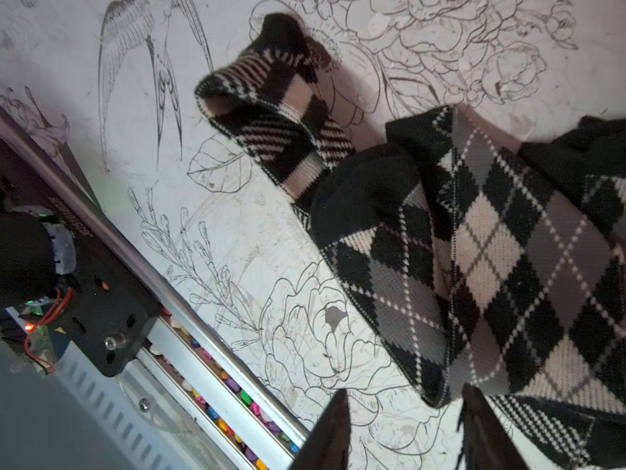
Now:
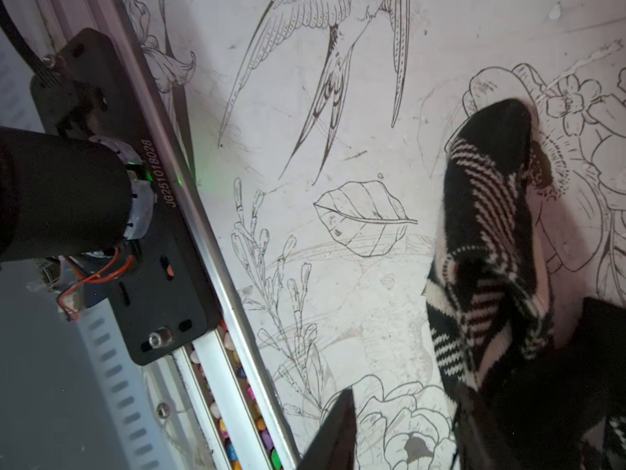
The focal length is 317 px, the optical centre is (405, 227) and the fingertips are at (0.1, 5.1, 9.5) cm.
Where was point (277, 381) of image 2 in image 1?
[218, 329]
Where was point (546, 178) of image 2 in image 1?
[326, 57]
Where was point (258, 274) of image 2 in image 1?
[172, 252]
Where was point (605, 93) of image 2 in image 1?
out of view
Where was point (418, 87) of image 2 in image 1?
[219, 46]
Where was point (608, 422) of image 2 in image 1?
[430, 197]
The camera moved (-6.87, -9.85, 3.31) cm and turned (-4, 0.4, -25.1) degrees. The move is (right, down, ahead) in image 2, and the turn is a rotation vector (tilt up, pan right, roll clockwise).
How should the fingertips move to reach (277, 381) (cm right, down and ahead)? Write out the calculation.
Same point in image 1: (218, 329)
Lens distortion: small
Corrected for the turn = (218, 329) rotated by (4, -0.4, 25.1) degrees = (196, 218)
Parallax in y = 218 - 381 = -163 px
Pixels from centre = 218 - 227 = -9 px
Depth = (focal length * move down - pixels from centre * move ahead) / parallax = (317 * (-9.85) - (-9) * 3.31) / (-163) = (-3122.45 - (-29.79)) / (-163) = -3092.66 / (-163) = 19.0 cm
Right of the camera: about -7.7 cm
Down from the camera: about 8.6 cm
From the fingertips = (right, down, depth) - fingertips = (-7.7, 8.6, 19.0) - (0.1, 5.1, 9.5) = (-7.8, 3.5, 9.5) cm
Would closing now pinch that exact spot? no
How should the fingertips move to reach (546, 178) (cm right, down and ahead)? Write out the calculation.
Same point in image 1: (326, 57)
Lens distortion: small
Corrected for the turn = (326, 57) rotated by (4, -0.4, 25.1) degrees = (408, 9)
Parallax in y = 9 - 178 = -169 px
Pixels from centre = 9 - 227 = -218 px
Depth = (focal length * move down - pixels from centre * move ahead) / parallax = (317 * (-9.85) - (-218) * 3.31) / (-169) = (-3122.45 - (-721.58)) / (-169) = -2400.87 / (-169) = 14.2 cm
Right of the camera: about 6.3 cm
Down from the camera: about -2.0 cm
From the fingertips = (right, down, depth) - fingertips = (6.3, -2.0, 14.2) - (0.1, 5.1, 9.5) = (6.2, -7.1, 4.7) cm
Would closing now pinch that exact spot? no
